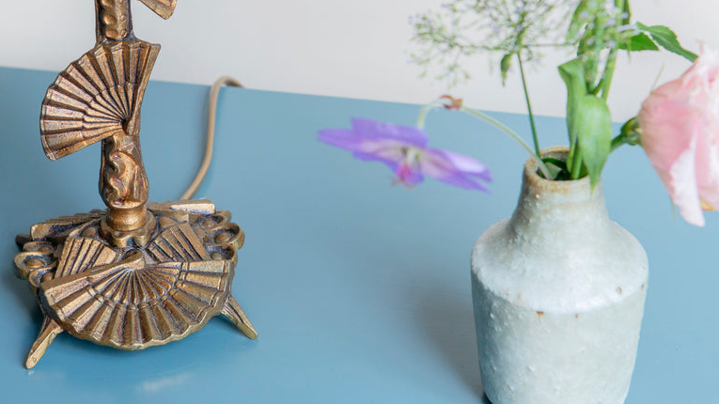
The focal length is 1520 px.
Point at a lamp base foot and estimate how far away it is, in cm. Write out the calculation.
Location: (133, 277)
Opposite edges: (18, 275), (235, 267)
Apparent size = √((235 − 18)² + (275 − 267)²) = 217 px
Actual size ≈ 10.2 cm
Distance from the camera = focal length × actual size / apparent size = 1520 × 10.2 / 217 = 71.4 cm
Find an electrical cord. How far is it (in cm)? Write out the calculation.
Location: (210, 134)
Opposite edges: (191, 198), (225, 76)
Apparent size = √((225 − 191)² + (198 − 76)²) = 127 px
Actual size ≈ 7.6 cm
Distance from the camera = focal length × actual size / apparent size = 1520 × 7.6 / 127 = 91.0 cm
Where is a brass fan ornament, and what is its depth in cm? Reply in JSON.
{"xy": [132, 235], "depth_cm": 72.5}
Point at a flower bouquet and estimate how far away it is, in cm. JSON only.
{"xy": [563, 206], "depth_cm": 62.0}
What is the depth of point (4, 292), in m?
0.763
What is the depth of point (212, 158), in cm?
88.1
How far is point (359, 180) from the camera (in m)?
0.850
